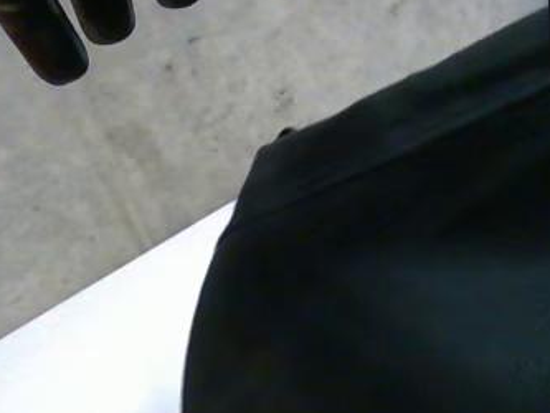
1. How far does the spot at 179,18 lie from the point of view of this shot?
65.0 cm
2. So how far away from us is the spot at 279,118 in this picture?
72.6 cm
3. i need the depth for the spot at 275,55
71.6 cm
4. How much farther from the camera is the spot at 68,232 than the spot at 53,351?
10.6 cm
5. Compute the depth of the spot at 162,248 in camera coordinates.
63.6 cm
